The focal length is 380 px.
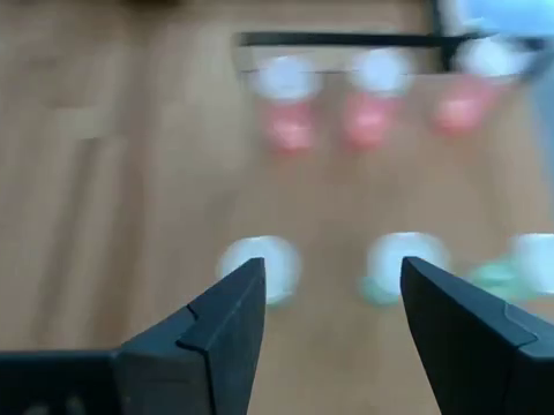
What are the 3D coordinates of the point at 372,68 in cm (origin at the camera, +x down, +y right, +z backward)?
(-7.1, 4.9, -18.7)

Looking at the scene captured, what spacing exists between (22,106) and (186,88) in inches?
7.27

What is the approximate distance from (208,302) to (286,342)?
0.135 m

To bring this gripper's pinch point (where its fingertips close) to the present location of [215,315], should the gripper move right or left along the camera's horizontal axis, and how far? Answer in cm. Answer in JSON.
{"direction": "left", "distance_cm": 3.0}

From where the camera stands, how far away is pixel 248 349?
0.084m

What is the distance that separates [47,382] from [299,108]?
0.178 metres

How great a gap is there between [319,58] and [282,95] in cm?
9.9

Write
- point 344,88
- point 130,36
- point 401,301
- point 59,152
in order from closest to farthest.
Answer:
point 401,301
point 344,88
point 59,152
point 130,36

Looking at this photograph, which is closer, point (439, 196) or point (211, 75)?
point (439, 196)

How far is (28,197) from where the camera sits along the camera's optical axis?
15.76 inches

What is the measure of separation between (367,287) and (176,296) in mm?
213

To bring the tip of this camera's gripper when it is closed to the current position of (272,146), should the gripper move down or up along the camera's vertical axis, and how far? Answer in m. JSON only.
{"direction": "up", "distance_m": 0.058}

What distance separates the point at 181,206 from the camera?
15.37 inches

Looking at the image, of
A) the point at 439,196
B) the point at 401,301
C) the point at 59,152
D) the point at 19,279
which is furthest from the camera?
the point at 59,152

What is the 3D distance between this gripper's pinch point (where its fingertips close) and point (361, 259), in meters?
0.111

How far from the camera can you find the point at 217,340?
2.49 inches

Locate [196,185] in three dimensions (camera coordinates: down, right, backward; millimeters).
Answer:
(-24, -83, -399)

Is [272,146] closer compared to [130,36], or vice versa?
[272,146]

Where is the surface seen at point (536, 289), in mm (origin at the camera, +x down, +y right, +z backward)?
(34, 108, -147)

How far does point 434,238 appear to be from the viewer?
21.6 centimetres

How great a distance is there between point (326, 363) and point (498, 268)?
0.332 feet

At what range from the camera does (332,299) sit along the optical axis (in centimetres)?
20.7

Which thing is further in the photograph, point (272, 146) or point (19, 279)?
point (19, 279)

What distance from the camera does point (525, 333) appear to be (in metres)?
0.060

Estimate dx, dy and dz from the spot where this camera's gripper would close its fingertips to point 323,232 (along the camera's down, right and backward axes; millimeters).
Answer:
(-4, 10, -113)

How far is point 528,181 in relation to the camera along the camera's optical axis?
0.740 ft

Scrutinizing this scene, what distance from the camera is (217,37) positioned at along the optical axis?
18.50 inches
